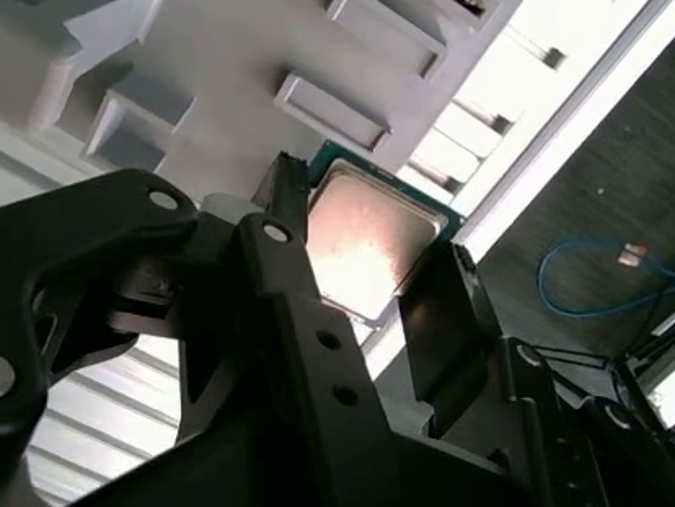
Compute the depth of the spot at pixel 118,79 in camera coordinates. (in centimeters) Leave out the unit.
31.6

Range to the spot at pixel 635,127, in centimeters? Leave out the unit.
120.6

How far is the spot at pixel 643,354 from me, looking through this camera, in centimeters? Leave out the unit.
128.7

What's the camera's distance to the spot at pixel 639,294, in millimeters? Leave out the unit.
1383

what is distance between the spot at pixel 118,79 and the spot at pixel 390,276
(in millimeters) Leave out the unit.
220

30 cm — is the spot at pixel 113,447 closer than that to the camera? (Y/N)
N

